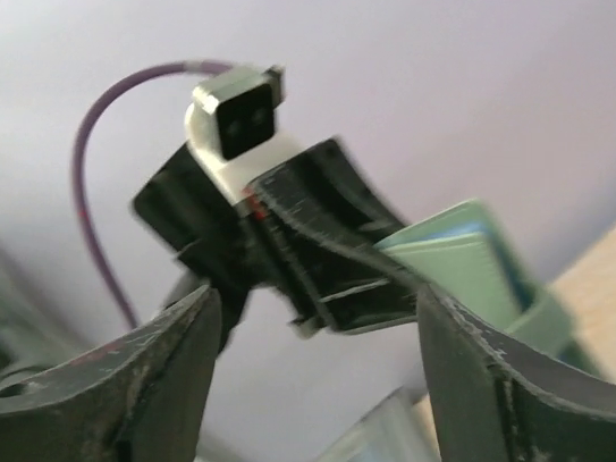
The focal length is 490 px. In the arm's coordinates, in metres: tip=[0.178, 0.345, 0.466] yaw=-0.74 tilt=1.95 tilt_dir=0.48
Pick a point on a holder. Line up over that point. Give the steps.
Holder: at (463, 263)
Going straight down, the gripper lands: below the image
Error right in the image ≈ 0.036 m
Error up in the image ≈ 0.056 m
Image right, in the arm's axes = (cos(yaw), sin(yaw)) = (cos(-0.74), sin(-0.74)) = (0.738, -0.674)
Image up, in the arm's axes = (-sin(yaw), cos(yaw)) = (0.674, 0.738)
Move = error right * image right + error up * image up = 0.036 * (0.738, -0.674) + 0.056 * (0.674, 0.738) = (0.064, 0.017) m
Goal = tip + move = (0.178, 0.345) + (0.064, 0.017) = (0.242, 0.362) m
Distance to move = sqrt(0.064^2 + 0.017^2) = 0.066 m
Lined up before the move (within 0.02 m)? 0.066 >= 0.02, so no
